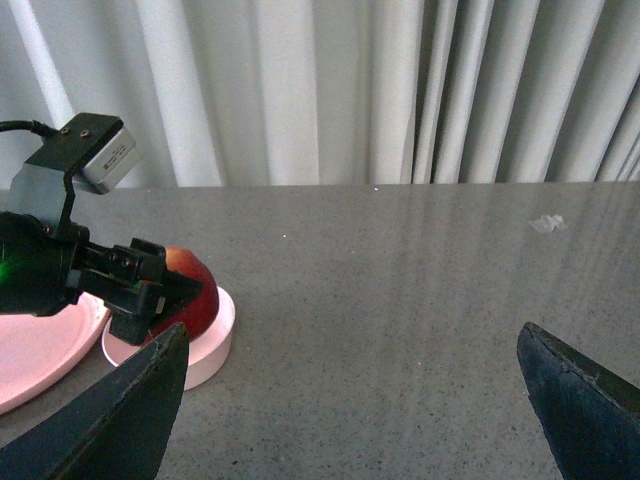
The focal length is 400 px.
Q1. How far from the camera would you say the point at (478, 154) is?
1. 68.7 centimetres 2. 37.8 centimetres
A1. 1

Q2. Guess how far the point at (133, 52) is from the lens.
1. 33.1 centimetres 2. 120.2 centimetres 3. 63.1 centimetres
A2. 3

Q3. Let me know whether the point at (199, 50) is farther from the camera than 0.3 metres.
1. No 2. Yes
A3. 2

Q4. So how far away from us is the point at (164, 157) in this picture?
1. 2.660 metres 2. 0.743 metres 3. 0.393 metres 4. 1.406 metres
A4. 2

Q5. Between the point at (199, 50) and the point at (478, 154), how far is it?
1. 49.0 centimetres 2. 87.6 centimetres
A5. 1

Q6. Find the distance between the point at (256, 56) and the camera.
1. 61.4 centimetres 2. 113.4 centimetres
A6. 1

